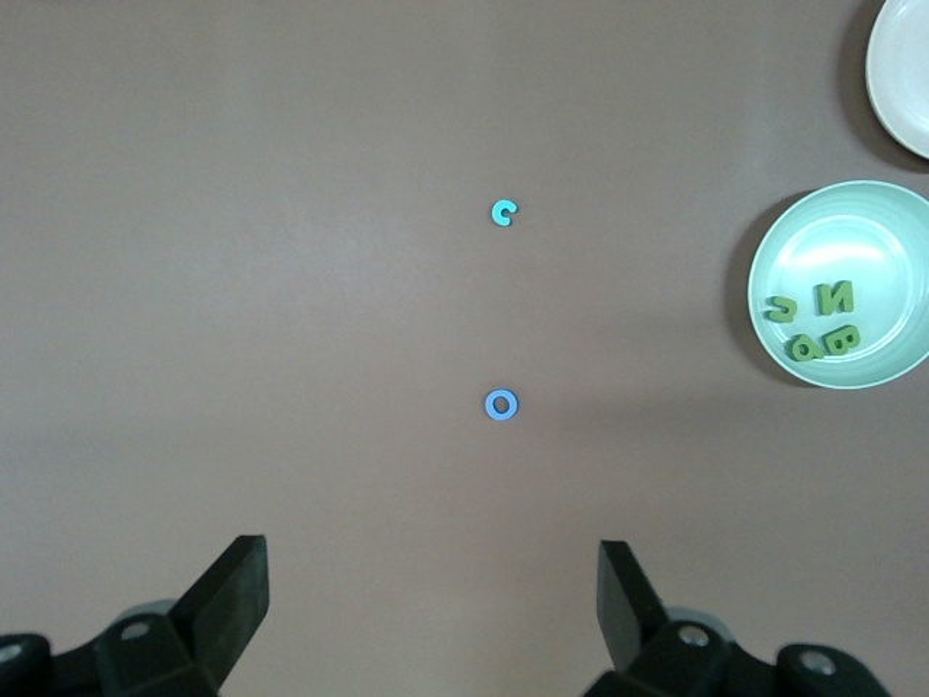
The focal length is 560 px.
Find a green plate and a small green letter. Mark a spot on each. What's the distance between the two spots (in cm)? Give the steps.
Green plate: pixel (839, 267), depth ≈ 55.1 cm
Small green letter: pixel (839, 296), depth ≈ 54.7 cm
Offset in the image plane ≈ 2.9 cm
Depth offset = 55.1 - 54.7 = 0.4 cm
Total distance = sqrt(offset in the image plane^2 + depth offset^2) = sqrt(2.9^2 + 0.4^2) = 2.9 cm
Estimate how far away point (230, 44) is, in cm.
56.3
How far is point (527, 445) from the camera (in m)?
0.598
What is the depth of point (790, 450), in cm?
58.1
